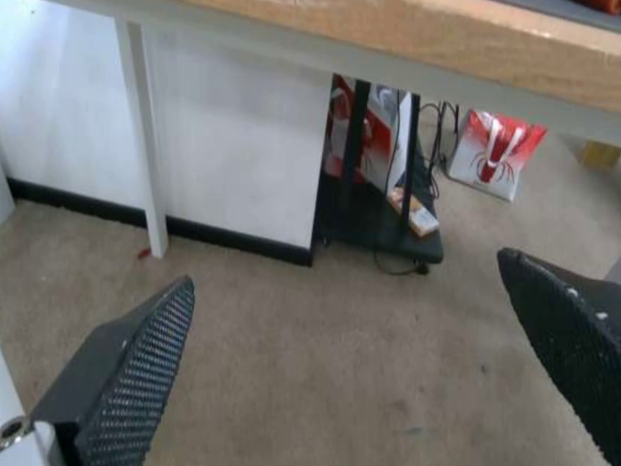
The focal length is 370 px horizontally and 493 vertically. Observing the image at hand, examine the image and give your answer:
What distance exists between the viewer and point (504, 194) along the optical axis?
157.5 centimetres

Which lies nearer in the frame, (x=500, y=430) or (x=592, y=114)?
(x=592, y=114)

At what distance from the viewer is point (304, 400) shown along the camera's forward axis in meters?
0.84

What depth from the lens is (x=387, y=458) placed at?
0.79 meters

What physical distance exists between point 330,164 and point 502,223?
74.6 cm

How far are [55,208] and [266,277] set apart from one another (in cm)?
67.1

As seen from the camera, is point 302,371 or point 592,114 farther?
point 302,371

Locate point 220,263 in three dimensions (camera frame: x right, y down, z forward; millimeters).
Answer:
(-263, 69, 1075)

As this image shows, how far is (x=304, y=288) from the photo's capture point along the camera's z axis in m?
1.07

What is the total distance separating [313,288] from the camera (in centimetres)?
106.8

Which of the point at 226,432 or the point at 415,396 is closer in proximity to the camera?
the point at 226,432

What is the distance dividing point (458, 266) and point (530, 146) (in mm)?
555

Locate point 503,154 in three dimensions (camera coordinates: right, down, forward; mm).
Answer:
(789, -238, 1478)

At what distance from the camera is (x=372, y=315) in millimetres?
1041

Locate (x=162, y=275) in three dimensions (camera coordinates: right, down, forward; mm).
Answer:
(-407, 90, 1010)

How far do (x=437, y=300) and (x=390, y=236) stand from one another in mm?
210

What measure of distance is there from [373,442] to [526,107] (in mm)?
731

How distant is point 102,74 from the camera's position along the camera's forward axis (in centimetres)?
91.2

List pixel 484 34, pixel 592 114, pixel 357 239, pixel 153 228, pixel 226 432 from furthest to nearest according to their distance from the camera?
pixel 357 239 > pixel 153 228 > pixel 226 432 > pixel 592 114 > pixel 484 34

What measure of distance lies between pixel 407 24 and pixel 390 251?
1000 mm

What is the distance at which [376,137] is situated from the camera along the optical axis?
111.8 cm

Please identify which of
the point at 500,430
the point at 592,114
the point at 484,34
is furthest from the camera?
the point at 500,430

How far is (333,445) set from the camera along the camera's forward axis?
788 millimetres
